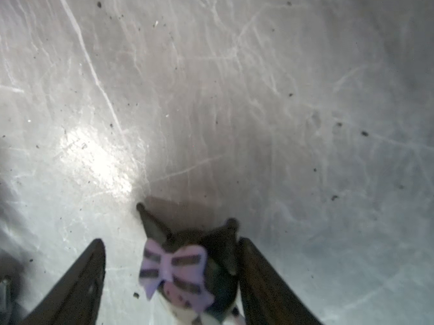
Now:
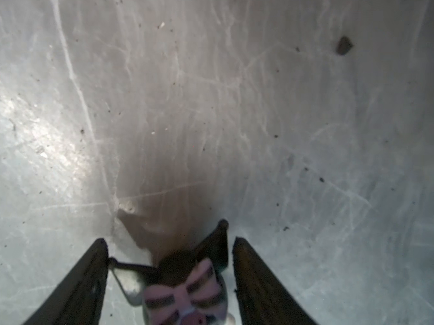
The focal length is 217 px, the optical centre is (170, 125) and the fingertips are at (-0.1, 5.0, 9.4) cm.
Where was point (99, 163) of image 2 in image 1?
[128, 151]
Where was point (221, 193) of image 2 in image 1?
[245, 164]
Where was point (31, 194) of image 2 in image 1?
[83, 184]
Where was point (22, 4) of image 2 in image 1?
[59, 41]
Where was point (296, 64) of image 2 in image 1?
[292, 18]
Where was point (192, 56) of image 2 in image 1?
[186, 40]
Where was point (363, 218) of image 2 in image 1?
out of view
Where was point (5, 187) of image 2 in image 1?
[65, 181]
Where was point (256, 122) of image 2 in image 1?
[264, 84]
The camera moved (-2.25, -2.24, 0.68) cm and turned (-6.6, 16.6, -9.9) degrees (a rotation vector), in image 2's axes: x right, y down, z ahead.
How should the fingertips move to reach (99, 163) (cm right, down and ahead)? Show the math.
Same point in image 1: (128, 151)
Lens distortion: small
Without the rotation = (128, 151) rotated by (6.6, -16.6, 9.9) degrees = (55, 113)
Parallax in y = 113 − 163 = -50 px
Pixels from centre = 113 − 125 = -12 px
Depth = (focal length × move down − pixels from centre × move ahead) / parallax = (217 × (-2.24) − (-12) × 0.68) / (-50) = (-486.08 − (-8.16)) / (-50) = -477.92 / (-50) = 9.6 cm
Right of the camera = (x − centre x) × depth / focal length = (99 − 170) × 9.6 / 217 = -3.1 cm
Down from the camera = (y − centre y) × depth / focal length = (163 − 125) × 9.6 / 217 = 1.7 cm
Offset = (right, down, depth) − fingertips = (-3.1, 1.7, 9.6) − (-0.1, 5.0, 9.4) = (-3.0, -3.3, 0.2) cm
Between the fingers? no
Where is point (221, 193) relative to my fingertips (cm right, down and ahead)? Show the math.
Same point in image 1: (245, 164)
Lens distortion: small
Without the rotation = (245, 164) rotated by (6.6, -16.6, 9.9) degrees = (174, 143)
Parallax in y = 143 − 193 = -50 px
Pixels from centre = 143 − 125 = 18 px
Depth = (focal length × move down − pixels from centre × move ahead) / parallax = (217 × (-2.24) − 18 × 0.68) / (-50) = (-486.08 − 12.24) / (-50) = -498.32 / (-50) = 10.0 cm
Right of the camera ≈ 2.3 cm
Down from the camera ≈ 2.9 cm
Offset = (right, down, depth) − fingertips = (2.3, 2.9, 10.0) − (-0.1, 5.0, 9.4) = (2.4, -2.1, 0.6) cm
Between the fingers? maybe
